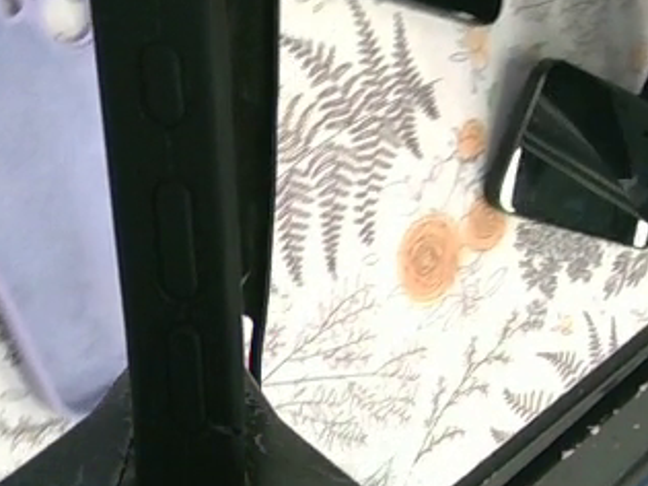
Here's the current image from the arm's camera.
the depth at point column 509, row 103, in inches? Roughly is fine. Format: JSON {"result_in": 15}
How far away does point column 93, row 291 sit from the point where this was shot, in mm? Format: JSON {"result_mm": 254}
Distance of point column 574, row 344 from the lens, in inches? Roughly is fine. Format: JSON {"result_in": 18}
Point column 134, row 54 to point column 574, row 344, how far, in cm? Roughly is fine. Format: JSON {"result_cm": 42}
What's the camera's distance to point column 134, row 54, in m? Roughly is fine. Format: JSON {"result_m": 0.07}
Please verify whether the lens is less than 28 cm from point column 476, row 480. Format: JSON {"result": false}
